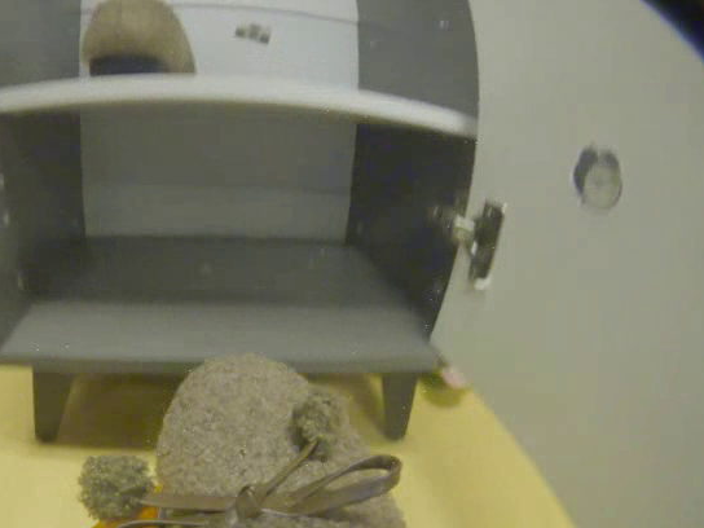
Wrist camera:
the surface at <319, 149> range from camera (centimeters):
52
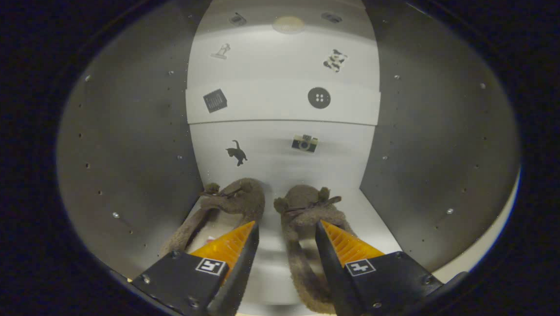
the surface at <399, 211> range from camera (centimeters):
17
